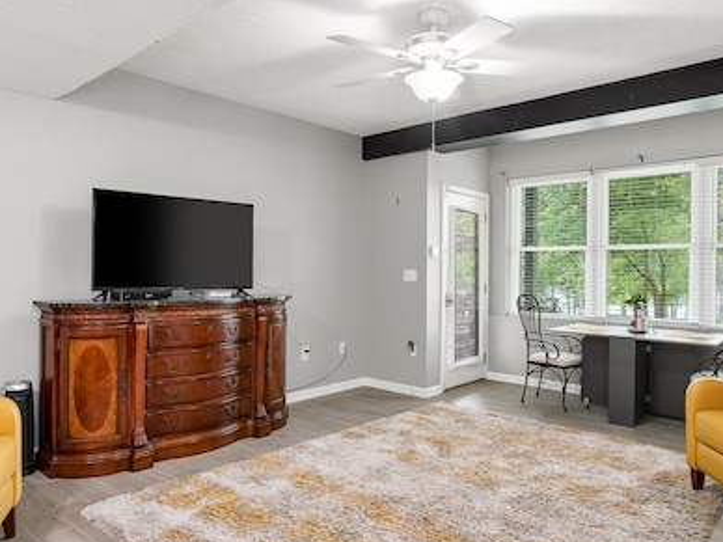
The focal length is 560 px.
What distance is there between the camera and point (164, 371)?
3.81 metres

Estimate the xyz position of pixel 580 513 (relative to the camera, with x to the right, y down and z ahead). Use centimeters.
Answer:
(114, 126, 284)

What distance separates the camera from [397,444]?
4.01 meters

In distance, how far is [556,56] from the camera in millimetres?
3737

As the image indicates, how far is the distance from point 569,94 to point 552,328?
7.40 ft

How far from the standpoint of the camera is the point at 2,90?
3.70 m

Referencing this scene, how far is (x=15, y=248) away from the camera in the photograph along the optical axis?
376 centimetres

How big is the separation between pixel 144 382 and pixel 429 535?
2.08 meters

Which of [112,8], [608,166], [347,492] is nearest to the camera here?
[112,8]

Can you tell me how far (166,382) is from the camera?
3819 millimetres

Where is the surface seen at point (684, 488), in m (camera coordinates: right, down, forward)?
(1.88, 1.26, 3.16)

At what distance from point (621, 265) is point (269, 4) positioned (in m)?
4.19

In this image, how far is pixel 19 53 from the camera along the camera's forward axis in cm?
304

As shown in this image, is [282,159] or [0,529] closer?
[0,529]

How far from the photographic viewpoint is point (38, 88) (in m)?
3.64

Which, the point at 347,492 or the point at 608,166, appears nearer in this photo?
the point at 347,492

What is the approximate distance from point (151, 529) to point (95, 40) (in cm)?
242

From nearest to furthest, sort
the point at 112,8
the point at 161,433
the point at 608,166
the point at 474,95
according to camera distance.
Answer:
1. the point at 112,8
2. the point at 161,433
3. the point at 474,95
4. the point at 608,166

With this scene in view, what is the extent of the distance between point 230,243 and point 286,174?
3.76ft

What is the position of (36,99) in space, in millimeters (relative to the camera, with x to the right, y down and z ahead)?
(-2149, -1136, 3835)

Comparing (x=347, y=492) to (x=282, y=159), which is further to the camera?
(x=282, y=159)

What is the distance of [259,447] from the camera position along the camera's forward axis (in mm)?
4006

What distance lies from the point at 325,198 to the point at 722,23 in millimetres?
3567
